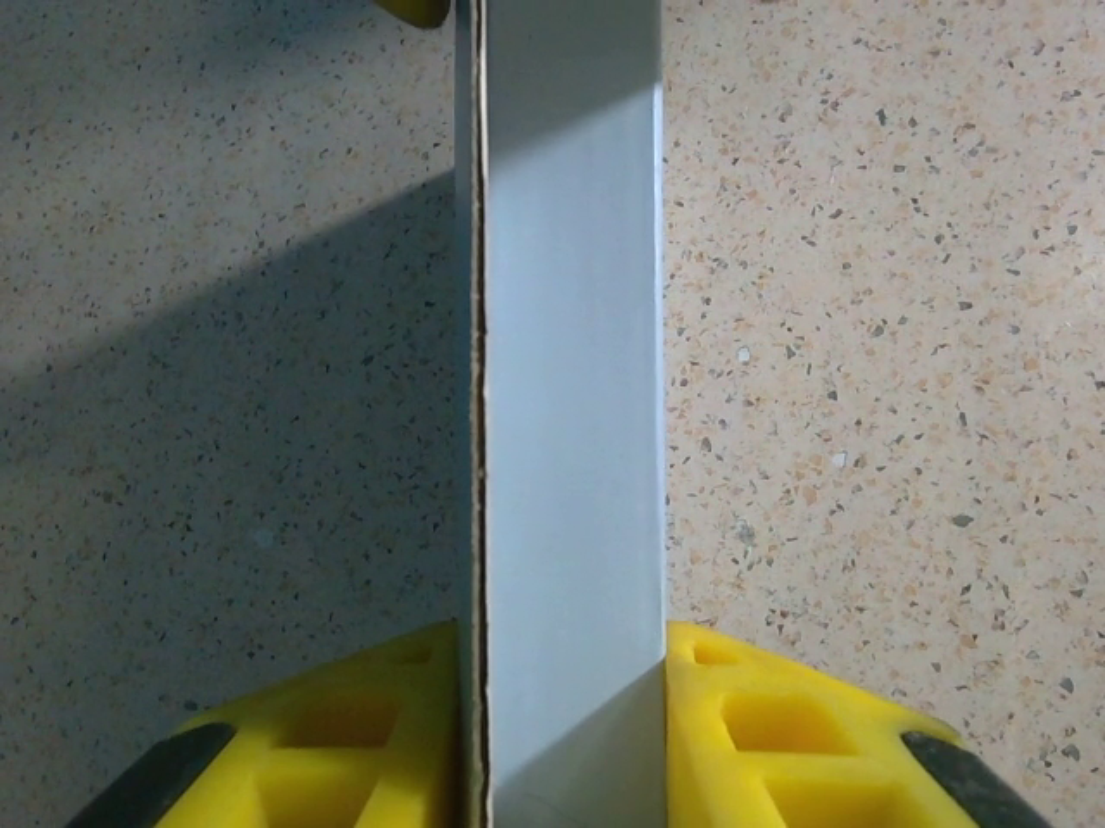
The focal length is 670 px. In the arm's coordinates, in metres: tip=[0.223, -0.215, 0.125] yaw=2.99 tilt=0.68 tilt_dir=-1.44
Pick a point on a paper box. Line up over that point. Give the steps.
Paper box: pixel (570, 382)
Spot straight below the gripper: (561, 659)
Error right in the image: about 0.007 m
Error up in the image: about 0.034 m
Image right, in the arm's axes = (cos(yaw), sin(yaw)) = (cos(2.99), sin(2.99)) = (-0.989, 0.151)
Image up, in the arm's axes = (-sin(yaw), cos(yaw)) = (-0.151, -0.989)
Move = error right * image right + error up * image up = 0.007 * (-0.989, 0.151) + 0.034 * (-0.151, -0.989) = (-0.012, -0.033) m
Target = tip + move = (0.223, -0.215) + (-0.012, -0.033) = (0.211, -0.248) m
Length of the move = sqrt((-0.012)^2 + (-0.033)^2) = 0.035 m
Lined up already (within 0.02 m)? 0.035 >= 0.02, so no
